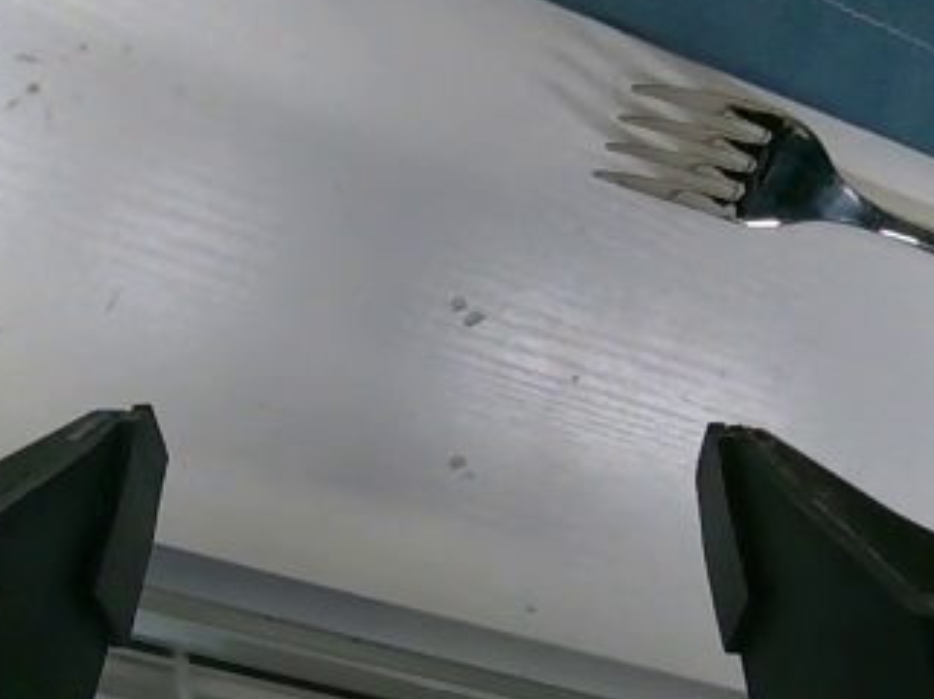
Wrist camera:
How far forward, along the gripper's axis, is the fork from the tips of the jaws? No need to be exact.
Approx. 4 inches.

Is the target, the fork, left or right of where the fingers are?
Right.

